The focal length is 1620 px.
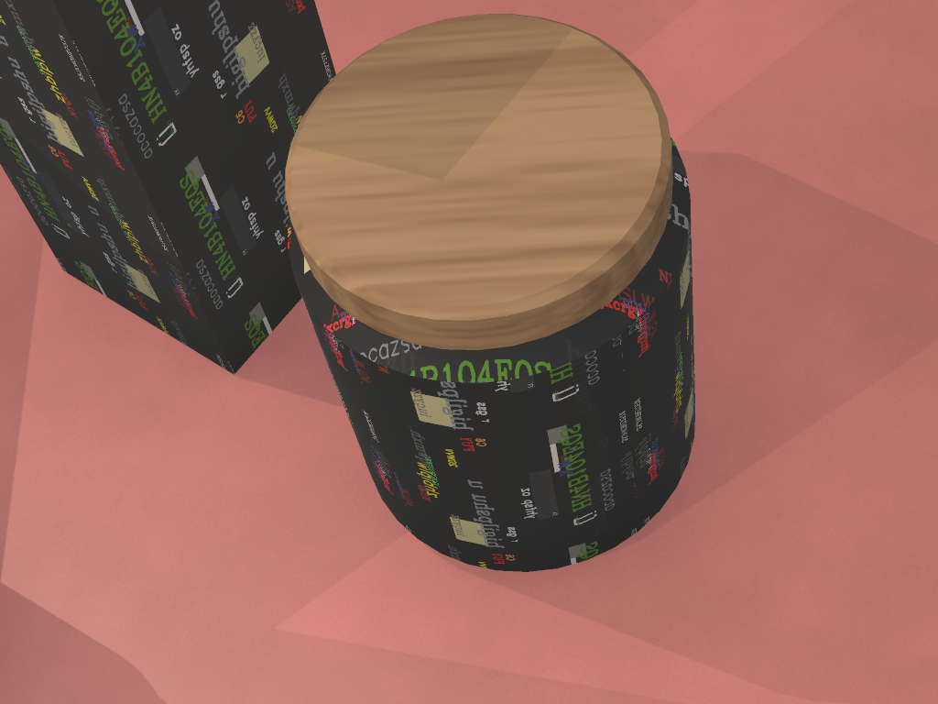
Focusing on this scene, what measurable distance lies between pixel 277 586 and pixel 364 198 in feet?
0.430

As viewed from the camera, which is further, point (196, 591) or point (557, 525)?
point (196, 591)

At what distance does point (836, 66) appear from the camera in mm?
492

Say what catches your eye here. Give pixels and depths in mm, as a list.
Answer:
- jar [501,284]: 319 mm

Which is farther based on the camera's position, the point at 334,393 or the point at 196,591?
the point at 334,393

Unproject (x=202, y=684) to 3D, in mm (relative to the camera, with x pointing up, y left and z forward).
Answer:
(-85, 68, 411)

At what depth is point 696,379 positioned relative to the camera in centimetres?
44.0

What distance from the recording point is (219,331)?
0.443 metres

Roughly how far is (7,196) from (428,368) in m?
0.227

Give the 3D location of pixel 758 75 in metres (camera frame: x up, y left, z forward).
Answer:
(0.084, -0.088, 0.494)

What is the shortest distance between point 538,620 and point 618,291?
4.47 inches

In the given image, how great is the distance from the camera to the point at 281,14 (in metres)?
0.400

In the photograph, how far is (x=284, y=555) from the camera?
0.428 metres

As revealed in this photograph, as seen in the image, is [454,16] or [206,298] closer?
[206,298]

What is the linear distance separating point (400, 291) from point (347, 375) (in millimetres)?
42

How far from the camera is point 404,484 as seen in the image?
0.390 m

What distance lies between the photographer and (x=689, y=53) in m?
0.502

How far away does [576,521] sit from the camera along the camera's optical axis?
0.390 metres
